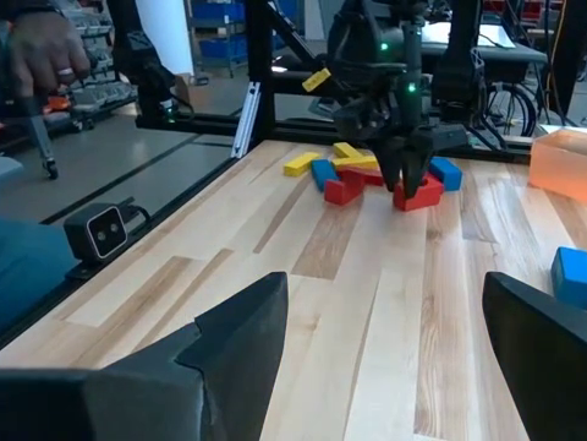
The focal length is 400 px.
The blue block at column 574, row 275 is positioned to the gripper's right.
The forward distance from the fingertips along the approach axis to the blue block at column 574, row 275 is 22.6 centimeters.
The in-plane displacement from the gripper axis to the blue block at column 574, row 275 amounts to 19.5 centimeters right and 11.5 centimeters down.
